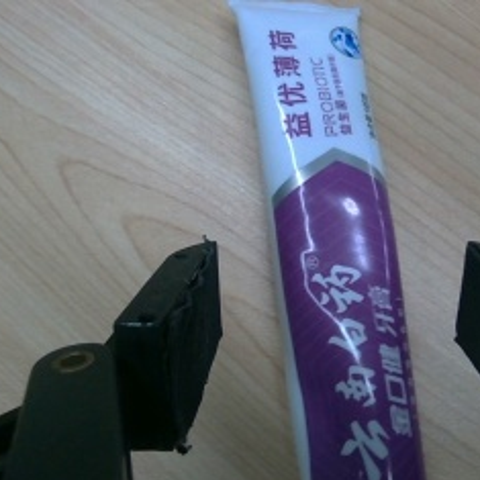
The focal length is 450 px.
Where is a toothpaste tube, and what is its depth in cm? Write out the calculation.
Pixel: (342, 301)
Edges: (276, 251), (393, 234)
Size in pixels = √((393 - 276)² + (251 - 234)²) = 118 px
Actual size ≈ 3.3 cm
Depth = focal length · actual size / size in pixels = 450 · 3.3 / 118 = 12.6 cm
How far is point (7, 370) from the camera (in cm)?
12.8
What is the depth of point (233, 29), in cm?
15.6
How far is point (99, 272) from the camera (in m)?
0.135
